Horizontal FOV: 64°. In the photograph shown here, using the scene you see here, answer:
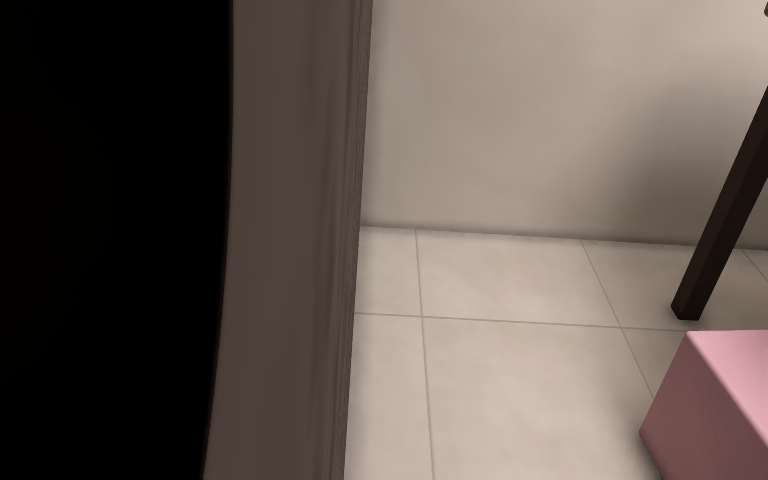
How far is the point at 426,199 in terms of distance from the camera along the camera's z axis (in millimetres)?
1596

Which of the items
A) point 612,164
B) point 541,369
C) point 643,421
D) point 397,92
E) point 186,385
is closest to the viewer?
point 186,385

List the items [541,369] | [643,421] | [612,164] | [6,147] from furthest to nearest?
[612,164] → [541,369] → [643,421] → [6,147]

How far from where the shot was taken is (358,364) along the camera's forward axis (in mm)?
1229

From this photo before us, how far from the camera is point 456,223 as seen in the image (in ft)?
5.375

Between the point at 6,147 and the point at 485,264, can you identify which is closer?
the point at 6,147

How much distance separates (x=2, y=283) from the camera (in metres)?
0.145

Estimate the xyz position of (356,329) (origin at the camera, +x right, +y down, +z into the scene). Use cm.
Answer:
(-5.9, 19.2, 131.2)

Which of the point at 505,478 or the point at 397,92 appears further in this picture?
the point at 397,92

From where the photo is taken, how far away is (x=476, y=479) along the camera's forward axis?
3.384ft

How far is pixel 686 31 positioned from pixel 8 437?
4.947ft

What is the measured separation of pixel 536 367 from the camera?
4.123ft

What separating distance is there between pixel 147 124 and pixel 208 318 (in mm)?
146

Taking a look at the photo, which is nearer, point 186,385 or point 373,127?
point 186,385

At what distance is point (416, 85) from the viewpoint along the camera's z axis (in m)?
1.422

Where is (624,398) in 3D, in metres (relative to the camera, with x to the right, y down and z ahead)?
(0.473, 0.312, 1.204)

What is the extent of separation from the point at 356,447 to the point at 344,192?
100.3 cm

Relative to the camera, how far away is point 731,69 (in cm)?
139.9

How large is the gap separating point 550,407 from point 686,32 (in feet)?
2.861

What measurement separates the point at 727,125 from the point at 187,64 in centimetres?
152.0

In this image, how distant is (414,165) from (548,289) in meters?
0.448

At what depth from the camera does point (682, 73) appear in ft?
4.607

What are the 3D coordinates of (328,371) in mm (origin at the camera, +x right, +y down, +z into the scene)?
(-10, 23, 106)
